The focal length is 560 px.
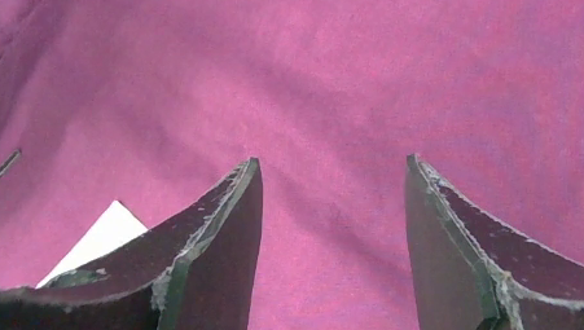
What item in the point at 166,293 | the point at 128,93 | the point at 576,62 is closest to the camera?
the point at 166,293

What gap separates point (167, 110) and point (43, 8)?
11.0 centimetres

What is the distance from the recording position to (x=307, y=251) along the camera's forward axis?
0.264 meters

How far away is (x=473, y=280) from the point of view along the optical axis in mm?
74

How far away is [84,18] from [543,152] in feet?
0.849

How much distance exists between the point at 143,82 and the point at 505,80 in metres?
0.188

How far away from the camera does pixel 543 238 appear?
0.238 meters

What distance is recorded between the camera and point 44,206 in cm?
30.6

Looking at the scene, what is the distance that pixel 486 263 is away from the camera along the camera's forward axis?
0.263ft

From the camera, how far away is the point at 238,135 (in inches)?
11.22

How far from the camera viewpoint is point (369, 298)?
252mm

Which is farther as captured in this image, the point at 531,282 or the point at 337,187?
the point at 337,187

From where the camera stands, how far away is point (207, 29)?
0.303 meters

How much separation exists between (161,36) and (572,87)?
214 millimetres

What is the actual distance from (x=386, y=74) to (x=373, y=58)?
11 millimetres

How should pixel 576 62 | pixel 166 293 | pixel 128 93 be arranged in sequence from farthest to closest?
pixel 128 93
pixel 576 62
pixel 166 293

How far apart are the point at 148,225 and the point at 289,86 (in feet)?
0.323

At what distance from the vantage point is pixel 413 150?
0.260m

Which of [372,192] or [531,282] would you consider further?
[372,192]

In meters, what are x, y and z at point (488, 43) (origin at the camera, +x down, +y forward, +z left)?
(-0.059, 0.261, -0.096)

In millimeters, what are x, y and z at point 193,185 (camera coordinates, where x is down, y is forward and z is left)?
(10, 286, 48)

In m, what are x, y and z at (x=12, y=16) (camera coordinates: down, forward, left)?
(-0.089, 0.340, 0.167)

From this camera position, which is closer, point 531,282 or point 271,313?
point 531,282
